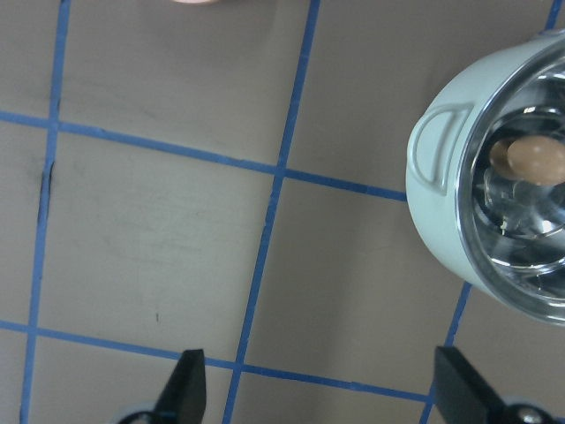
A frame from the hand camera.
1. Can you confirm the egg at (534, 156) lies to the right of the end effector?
yep
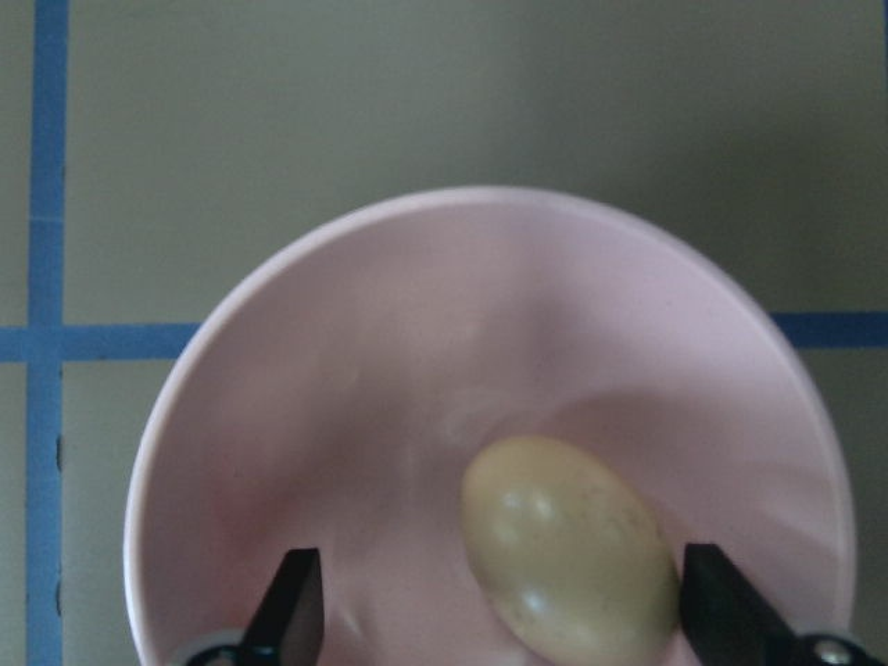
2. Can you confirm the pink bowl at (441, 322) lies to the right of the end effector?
nope
